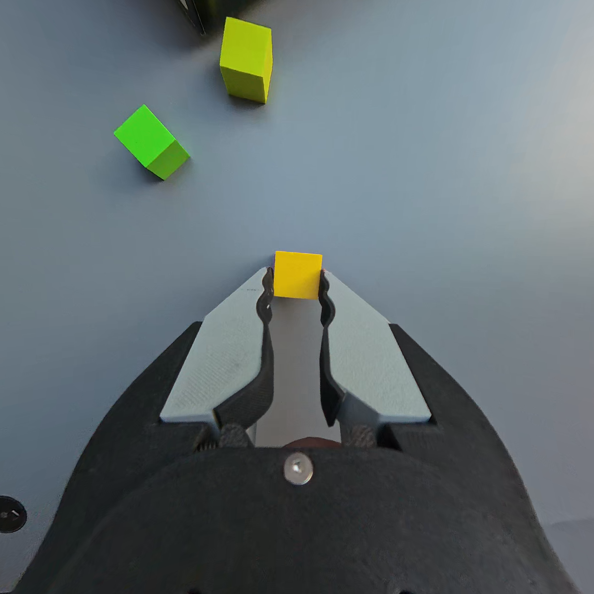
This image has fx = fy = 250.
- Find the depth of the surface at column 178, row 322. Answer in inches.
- Approx. 7.4 in.
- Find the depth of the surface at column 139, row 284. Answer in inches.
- Approx. 7.2 in.
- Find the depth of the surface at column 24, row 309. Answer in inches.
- Approx. 7.1 in.
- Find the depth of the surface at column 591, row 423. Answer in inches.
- Approx. 8.6 in.
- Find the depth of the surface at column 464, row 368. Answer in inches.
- Approx. 8.1 in.
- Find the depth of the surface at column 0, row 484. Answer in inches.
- Approx. 7.8 in.
